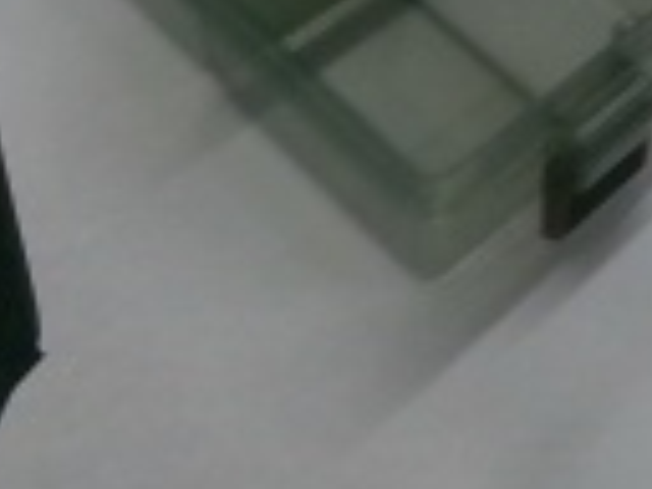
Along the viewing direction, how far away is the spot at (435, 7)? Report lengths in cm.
Approx. 23.8 cm
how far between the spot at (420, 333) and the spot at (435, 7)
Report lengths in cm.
Approx. 7.5 cm
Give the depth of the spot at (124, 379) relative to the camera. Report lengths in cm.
Approx. 20.6 cm
